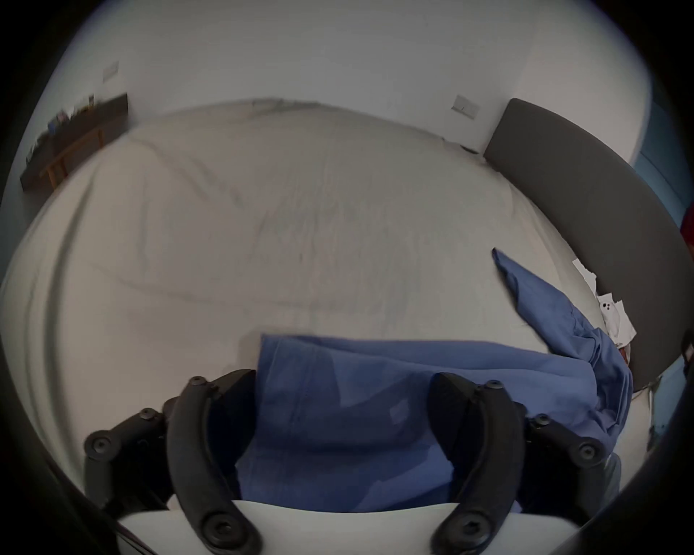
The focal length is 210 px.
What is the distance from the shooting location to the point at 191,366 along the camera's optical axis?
0.091 m

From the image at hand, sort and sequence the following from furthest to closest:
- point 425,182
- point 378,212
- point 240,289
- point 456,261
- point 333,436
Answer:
point 425,182
point 378,212
point 456,261
point 240,289
point 333,436

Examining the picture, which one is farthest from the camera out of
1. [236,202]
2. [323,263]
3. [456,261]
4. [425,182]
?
[425,182]

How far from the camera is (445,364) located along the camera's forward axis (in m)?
0.133

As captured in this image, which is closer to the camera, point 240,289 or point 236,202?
point 240,289

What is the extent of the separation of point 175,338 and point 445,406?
15.9 centimetres

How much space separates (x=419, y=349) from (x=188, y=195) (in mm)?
281

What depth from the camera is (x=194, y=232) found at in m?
0.150

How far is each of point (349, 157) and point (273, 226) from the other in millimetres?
234

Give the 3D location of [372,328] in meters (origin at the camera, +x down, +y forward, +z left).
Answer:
(0.034, 0.137, -0.017)

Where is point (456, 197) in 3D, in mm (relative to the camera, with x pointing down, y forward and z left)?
(-152, 334, -204)

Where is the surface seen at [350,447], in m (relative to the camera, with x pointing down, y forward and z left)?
(0.093, 0.089, -0.002)

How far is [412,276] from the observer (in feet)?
0.581

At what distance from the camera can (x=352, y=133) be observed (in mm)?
457

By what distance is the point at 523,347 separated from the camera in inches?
6.20

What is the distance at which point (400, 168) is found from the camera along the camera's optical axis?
350 millimetres

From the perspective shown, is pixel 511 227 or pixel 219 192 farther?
pixel 511 227

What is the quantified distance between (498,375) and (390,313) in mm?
110

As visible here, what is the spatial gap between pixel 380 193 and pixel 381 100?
0.956m

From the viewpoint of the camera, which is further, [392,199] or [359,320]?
[392,199]

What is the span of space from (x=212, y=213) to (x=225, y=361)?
0.486ft

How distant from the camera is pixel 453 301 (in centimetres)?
17.1

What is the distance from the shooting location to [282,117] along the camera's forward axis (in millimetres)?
467
